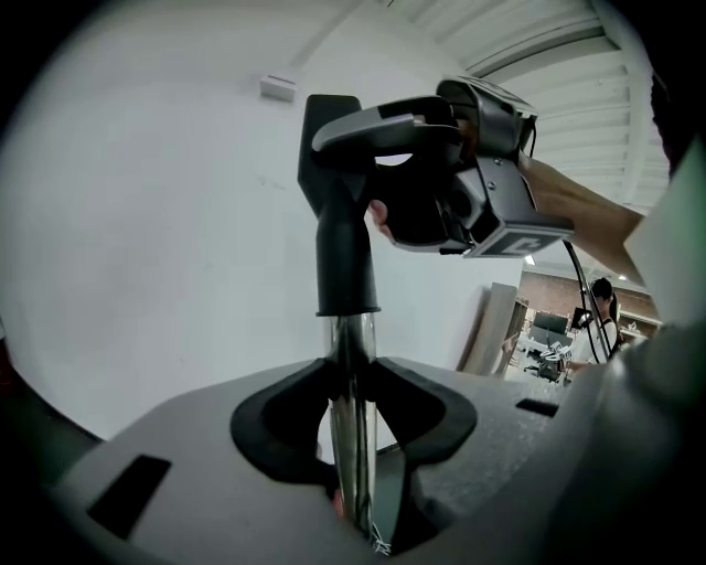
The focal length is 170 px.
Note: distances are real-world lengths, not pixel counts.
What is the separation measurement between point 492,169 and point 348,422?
0.640 feet

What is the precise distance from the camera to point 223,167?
245 mm

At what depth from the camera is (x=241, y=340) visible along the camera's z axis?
1.036 ft

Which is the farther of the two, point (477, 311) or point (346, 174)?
point (477, 311)

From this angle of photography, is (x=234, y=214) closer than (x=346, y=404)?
No

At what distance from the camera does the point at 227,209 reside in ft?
0.879

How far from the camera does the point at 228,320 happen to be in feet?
0.985

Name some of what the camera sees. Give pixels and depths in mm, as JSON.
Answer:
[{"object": "chrome vacuum wand", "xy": [351, 408], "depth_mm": 98}, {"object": "black nozzle", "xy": [342, 220], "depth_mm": 108}]

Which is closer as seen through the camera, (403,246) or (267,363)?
(403,246)

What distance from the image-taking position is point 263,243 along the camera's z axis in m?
0.310

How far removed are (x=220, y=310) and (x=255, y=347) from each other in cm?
11.2

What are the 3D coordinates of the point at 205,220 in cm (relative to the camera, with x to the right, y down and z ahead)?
(-28.7, -11.9, 25.2)

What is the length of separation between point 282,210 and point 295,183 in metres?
0.065

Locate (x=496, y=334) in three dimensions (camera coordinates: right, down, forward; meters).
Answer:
(0.704, 0.263, 0.641)

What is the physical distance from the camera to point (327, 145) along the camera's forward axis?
0.314 feet

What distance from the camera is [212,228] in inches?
10.29

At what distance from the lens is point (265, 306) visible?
0.331 meters

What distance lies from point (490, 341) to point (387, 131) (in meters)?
0.952
